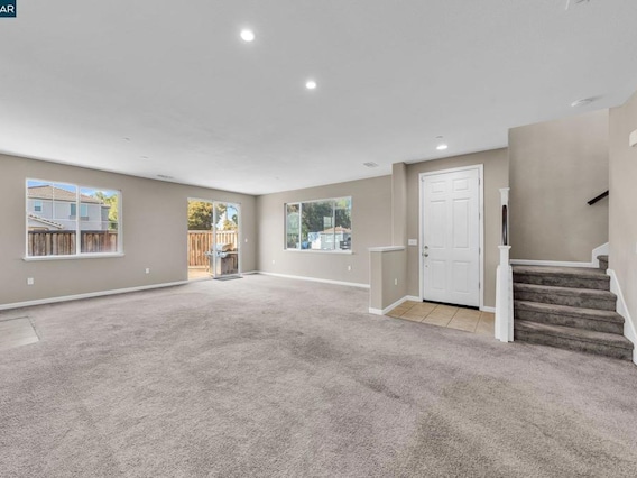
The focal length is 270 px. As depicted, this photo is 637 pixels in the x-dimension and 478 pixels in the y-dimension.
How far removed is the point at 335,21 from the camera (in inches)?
71.0

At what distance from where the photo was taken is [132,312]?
4339mm

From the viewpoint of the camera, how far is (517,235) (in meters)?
5.07

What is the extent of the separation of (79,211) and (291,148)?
15.3 ft

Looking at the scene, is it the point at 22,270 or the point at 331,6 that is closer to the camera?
the point at 331,6

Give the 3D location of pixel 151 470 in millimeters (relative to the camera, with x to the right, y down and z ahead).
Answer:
(-894, 1237, 1398)

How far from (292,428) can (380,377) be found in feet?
3.30

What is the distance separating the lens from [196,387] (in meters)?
2.22

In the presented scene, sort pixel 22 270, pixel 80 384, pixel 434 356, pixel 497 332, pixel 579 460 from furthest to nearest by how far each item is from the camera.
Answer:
pixel 22 270
pixel 497 332
pixel 434 356
pixel 80 384
pixel 579 460

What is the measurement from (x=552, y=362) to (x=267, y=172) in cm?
541

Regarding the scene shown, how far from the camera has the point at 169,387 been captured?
7.24 ft

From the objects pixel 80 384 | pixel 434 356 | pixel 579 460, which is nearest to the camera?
pixel 579 460

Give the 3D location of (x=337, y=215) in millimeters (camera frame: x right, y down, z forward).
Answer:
(471, -624, 7384)

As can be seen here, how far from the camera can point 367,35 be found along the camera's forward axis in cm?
193

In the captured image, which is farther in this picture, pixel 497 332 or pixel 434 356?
pixel 497 332

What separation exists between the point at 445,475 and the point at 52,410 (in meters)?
2.65

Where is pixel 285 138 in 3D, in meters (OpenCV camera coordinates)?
(-0.51, -1.48, 3.98)

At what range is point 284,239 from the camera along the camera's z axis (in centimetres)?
844

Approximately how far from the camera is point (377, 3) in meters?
1.67

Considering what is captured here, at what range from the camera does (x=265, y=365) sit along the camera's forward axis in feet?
8.70

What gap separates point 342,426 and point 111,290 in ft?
20.2

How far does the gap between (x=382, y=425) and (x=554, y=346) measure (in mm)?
2708

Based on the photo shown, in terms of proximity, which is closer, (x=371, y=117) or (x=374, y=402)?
(x=374, y=402)
